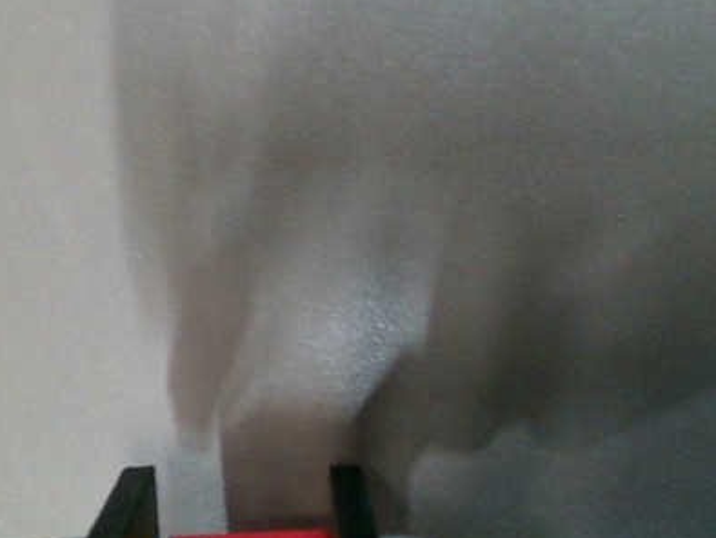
(1) Depth of point column 387, row 133 from the viewer?
A: 4.1 centimeters
B: 7.3 centimeters
C: 23.9 centimeters
D: 13.2 centimeters
Solution: D
(2) Next, the distance between point column 537, row 182 and point column 209, row 153.
A: 12.5 centimeters
B: 6.3 centimeters
Solution: B
(3) depth from camera for point column 371, row 228
A: 7.7 centimeters
B: 25.4 centimeters
C: 45.9 centimeters
D: 14.0 centimeters
Solution: D
(4) Camera distance of point column 540, row 358?
A: 8.0 centimeters
B: 14.4 centimeters
Solution: B
(5) Compute the depth difference, point column 475, row 497 minus point column 537, row 182.
A: 2.9 centimeters
B: 5.5 centimeters
C: 19.3 centimeters
D: 10.3 centimeters
Solution: A
(6) Estimate how far point column 73, row 71 lies from point column 540, row 358 in the physical scene.
A: 6.4 centimeters
B: 11.1 centimeters
Solution: B
(7) What depth does the camera see point column 73, row 71 at?
A: 13.9 centimeters
B: 22.3 centimeters
C: 5.4 centimeters
D: 8.6 centimeters
Solution: A
